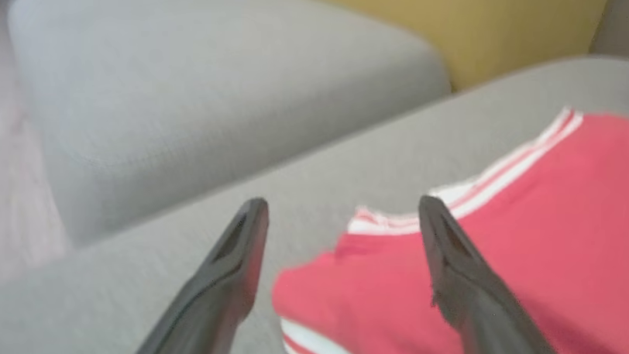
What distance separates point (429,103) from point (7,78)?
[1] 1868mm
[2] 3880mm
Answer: 1
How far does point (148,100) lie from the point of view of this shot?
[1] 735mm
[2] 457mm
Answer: 2
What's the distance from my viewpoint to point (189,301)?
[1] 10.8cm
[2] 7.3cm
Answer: 2
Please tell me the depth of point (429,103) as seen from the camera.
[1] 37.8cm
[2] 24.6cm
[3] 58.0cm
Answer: 3
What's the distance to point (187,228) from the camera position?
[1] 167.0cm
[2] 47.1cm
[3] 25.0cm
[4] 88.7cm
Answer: 3
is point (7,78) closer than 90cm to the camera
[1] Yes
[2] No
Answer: 2
